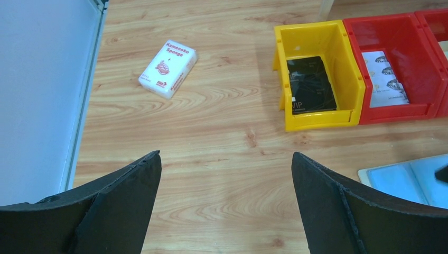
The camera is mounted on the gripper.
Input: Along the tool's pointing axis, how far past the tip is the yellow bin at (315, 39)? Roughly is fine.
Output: around 31 cm
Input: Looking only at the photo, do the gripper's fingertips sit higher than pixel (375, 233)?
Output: yes
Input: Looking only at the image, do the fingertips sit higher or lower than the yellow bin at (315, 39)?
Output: lower
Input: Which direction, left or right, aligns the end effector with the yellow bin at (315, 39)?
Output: right
